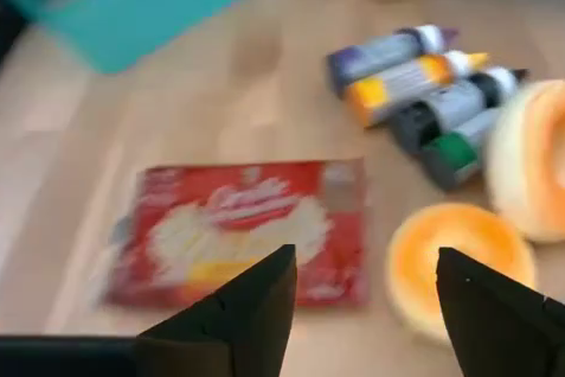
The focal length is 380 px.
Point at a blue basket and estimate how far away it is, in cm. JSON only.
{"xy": [116, 16], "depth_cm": 34.2}
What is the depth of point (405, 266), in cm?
21.7
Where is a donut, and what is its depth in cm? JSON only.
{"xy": [551, 155], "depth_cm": 21.9}
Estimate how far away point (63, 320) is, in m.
0.241
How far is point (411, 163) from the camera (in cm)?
28.7
